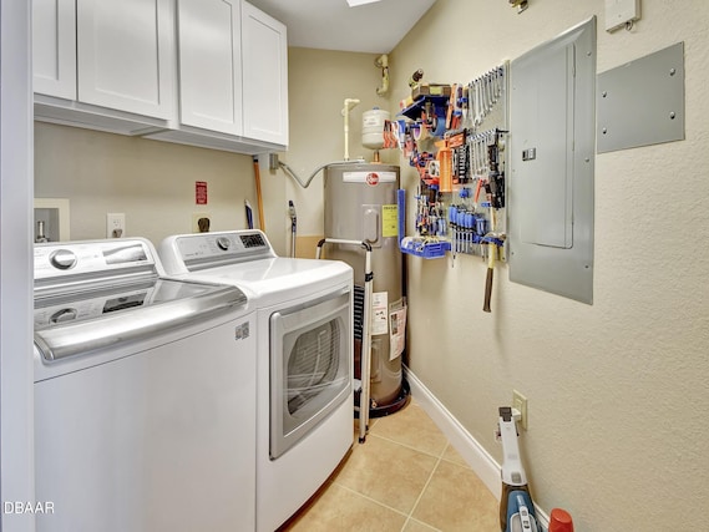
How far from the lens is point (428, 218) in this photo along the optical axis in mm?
2215

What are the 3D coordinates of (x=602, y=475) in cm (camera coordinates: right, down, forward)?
(78, 65, 121)

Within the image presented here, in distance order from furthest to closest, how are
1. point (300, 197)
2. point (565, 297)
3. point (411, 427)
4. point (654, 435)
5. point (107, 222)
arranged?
point (300, 197), point (411, 427), point (107, 222), point (565, 297), point (654, 435)

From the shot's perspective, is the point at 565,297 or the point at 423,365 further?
the point at 423,365

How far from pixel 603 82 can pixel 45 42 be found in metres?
1.77

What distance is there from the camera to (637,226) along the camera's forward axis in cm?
108

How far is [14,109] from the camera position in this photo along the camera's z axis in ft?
2.16

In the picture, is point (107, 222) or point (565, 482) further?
point (107, 222)

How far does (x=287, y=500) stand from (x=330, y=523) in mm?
233

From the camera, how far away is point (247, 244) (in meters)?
2.10

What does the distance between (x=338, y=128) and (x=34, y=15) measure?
1.82 metres

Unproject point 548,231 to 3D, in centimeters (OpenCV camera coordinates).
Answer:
(69, -12, 138)

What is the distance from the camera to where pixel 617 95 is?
3.65 ft

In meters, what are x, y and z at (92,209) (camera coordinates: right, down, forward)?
(-1.17, -0.25, 1.72)

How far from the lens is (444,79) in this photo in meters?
2.13

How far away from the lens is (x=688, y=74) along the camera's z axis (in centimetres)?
94

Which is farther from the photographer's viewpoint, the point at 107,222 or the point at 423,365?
the point at 423,365

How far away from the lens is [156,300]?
121 centimetres

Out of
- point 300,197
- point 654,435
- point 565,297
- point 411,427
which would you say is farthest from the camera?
point 300,197

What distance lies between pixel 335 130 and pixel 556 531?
99.6 inches

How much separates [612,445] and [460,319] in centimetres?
93

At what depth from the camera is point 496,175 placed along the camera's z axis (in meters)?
1.59

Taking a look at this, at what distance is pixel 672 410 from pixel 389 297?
1643mm
